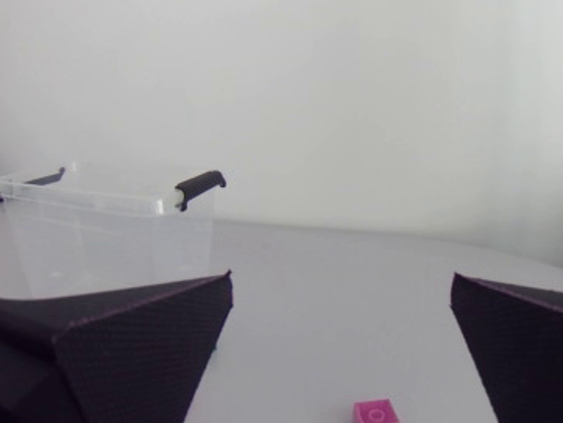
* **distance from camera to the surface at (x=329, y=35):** 70.5 centimetres.
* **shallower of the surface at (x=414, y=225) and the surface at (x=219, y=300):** The surface at (x=219, y=300).
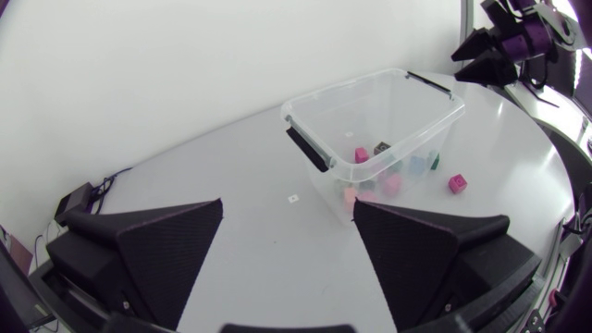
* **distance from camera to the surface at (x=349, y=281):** 26.2 centimetres.
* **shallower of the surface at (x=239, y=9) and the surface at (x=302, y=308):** The surface at (x=302, y=308).
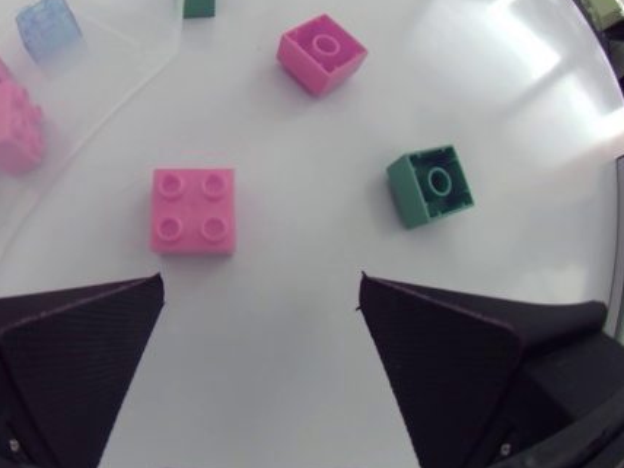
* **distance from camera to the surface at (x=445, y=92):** 18.1 centimetres.
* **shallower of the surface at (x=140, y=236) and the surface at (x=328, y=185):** The surface at (x=140, y=236).
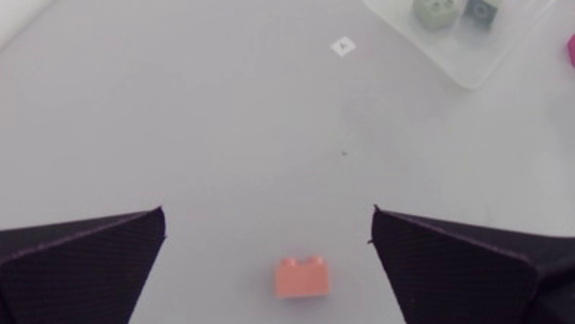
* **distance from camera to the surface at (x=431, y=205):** 21.8 centimetres.
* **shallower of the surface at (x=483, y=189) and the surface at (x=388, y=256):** The surface at (x=388, y=256).
